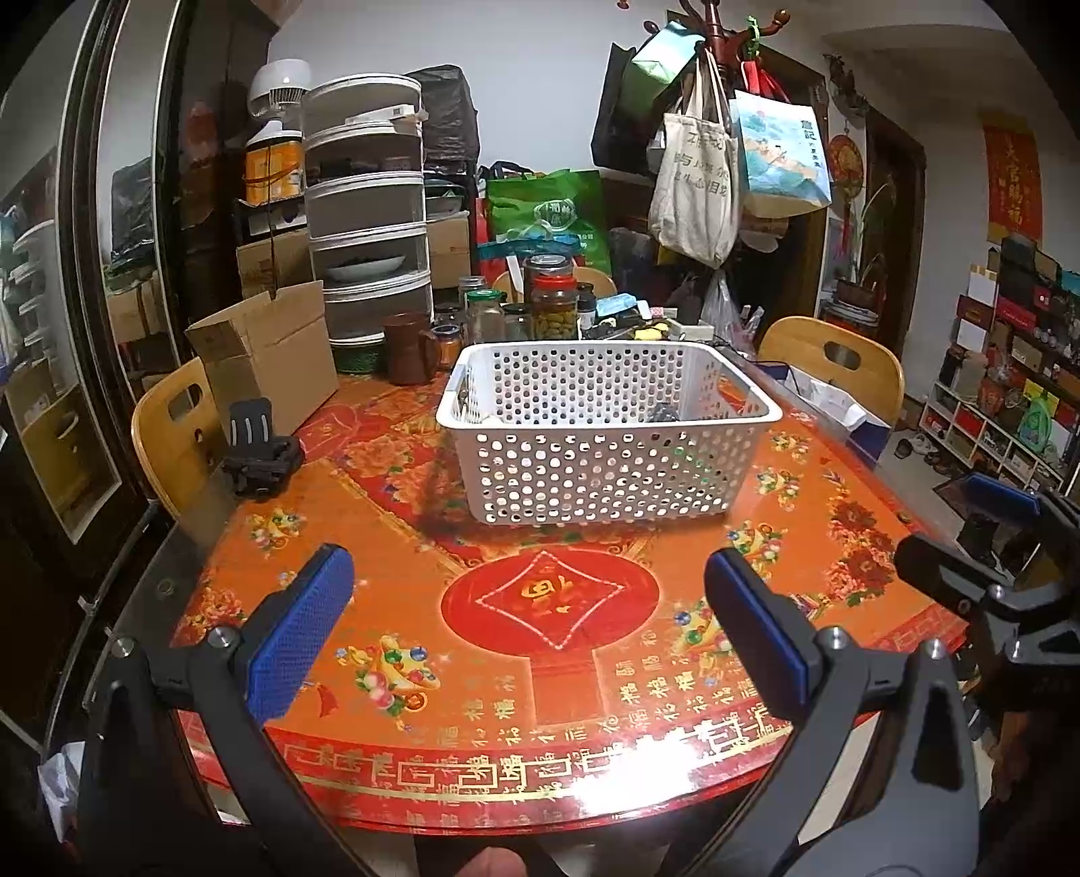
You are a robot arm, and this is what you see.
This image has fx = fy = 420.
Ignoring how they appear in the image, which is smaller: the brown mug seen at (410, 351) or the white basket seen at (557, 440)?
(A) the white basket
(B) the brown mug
(B)
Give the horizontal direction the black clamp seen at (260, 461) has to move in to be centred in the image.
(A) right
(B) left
(A)
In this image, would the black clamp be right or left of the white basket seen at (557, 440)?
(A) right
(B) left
(B)
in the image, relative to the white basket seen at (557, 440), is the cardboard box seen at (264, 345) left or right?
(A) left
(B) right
(A)
